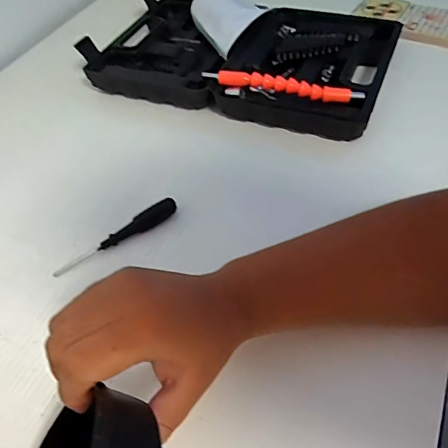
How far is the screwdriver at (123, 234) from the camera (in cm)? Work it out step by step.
Opposite edges: (52, 275), (176, 203)
Physical size across the line of sight ≈ 12.5 cm
Apparent size = √((176 − 52)² + (275 − 203)²) = 143 px
Focal length ≈ 430 px
Distance = focal length × physical size ÷ apparent size = 430 × 12.5 ÷ 143 = 37.6 cm
